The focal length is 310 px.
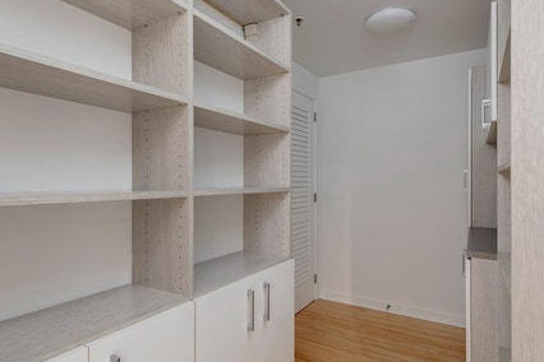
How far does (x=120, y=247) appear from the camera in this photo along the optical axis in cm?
126

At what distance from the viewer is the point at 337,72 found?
331cm

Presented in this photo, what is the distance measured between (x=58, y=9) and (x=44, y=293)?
3.09ft

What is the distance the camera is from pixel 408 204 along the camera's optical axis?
3014mm

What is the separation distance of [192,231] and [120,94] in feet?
1.68

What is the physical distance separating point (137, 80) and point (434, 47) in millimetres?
2519

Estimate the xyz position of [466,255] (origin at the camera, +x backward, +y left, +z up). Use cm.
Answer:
(-143, -92, -35)

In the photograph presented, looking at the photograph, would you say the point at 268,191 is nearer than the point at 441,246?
Yes

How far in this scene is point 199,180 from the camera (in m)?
1.66

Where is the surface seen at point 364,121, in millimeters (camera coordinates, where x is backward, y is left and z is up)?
(-3242, -978, 619)

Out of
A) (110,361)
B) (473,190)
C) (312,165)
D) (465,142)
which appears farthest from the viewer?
(312,165)

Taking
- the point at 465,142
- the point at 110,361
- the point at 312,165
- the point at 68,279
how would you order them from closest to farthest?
the point at 110,361 → the point at 68,279 → the point at 465,142 → the point at 312,165

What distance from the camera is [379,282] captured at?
3135mm

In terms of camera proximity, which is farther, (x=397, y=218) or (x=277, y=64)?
(x=397, y=218)

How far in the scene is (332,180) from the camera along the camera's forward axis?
3.41 meters

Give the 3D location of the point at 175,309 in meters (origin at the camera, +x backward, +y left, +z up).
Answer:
(-1.05, 0.31, -0.43)

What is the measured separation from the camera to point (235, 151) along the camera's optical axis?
1.84 meters

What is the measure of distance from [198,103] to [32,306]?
2.80 ft

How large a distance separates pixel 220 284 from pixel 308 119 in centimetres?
243

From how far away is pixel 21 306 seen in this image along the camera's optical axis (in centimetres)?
99

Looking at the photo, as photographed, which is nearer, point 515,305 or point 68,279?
point 515,305

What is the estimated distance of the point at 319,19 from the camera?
2.26m

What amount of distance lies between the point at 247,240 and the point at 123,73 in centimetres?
107
